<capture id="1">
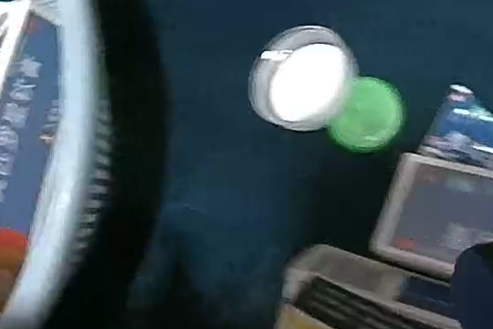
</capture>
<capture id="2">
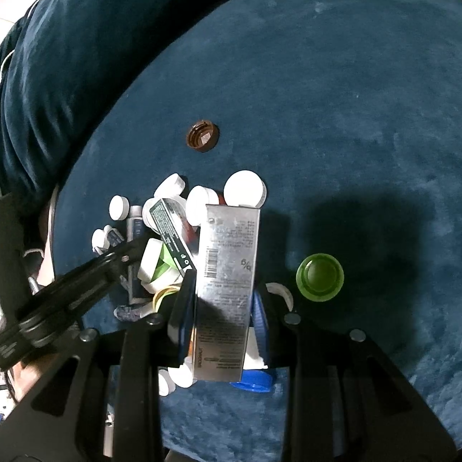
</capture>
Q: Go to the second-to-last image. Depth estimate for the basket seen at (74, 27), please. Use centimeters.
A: Approx. 18.0 cm.
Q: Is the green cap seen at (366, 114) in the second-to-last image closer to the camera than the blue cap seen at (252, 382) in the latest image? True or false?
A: False.
